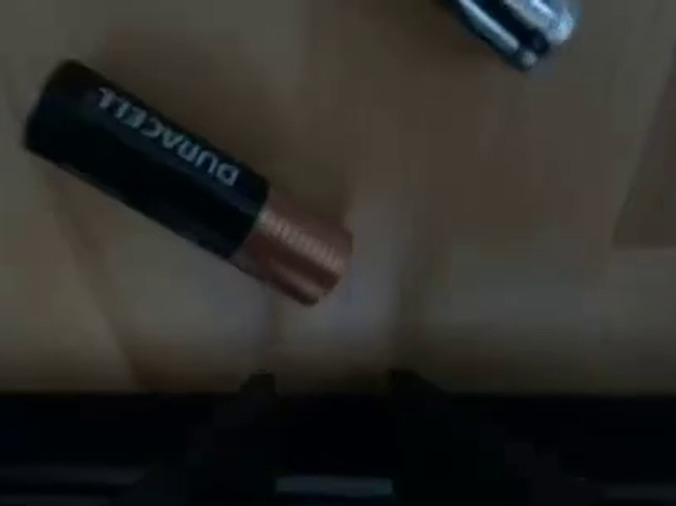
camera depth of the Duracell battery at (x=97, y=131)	2.8 in
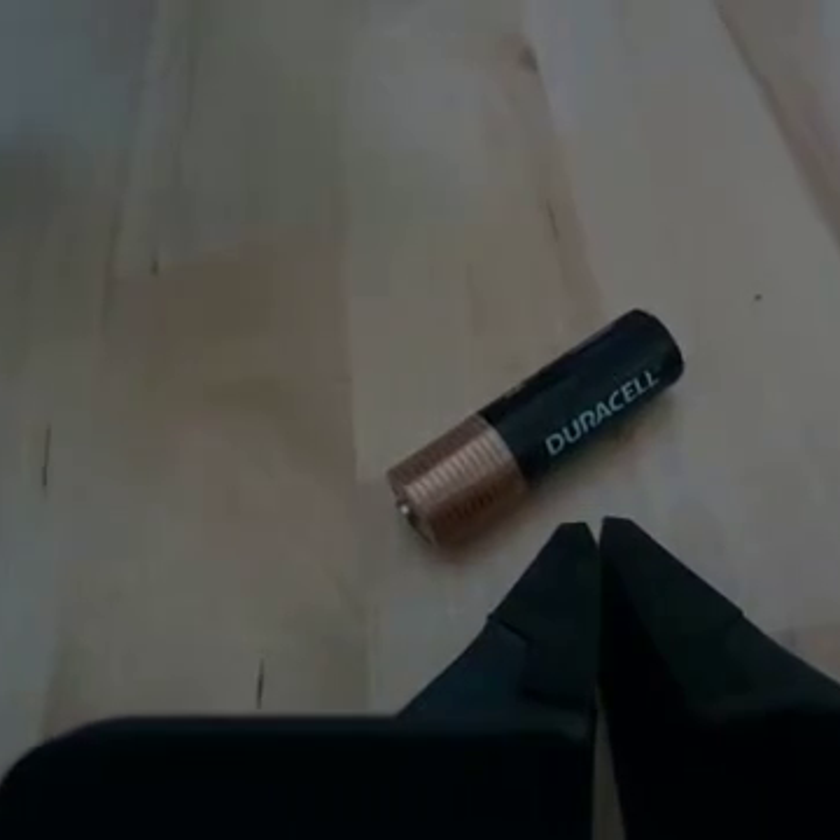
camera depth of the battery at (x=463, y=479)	4.3 in
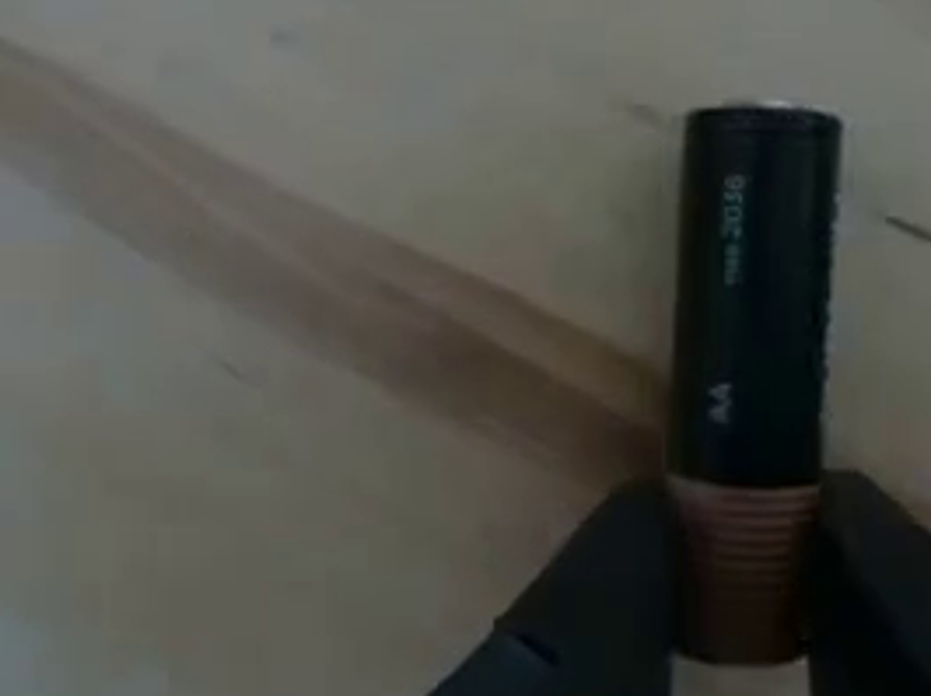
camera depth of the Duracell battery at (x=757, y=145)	3.8 in
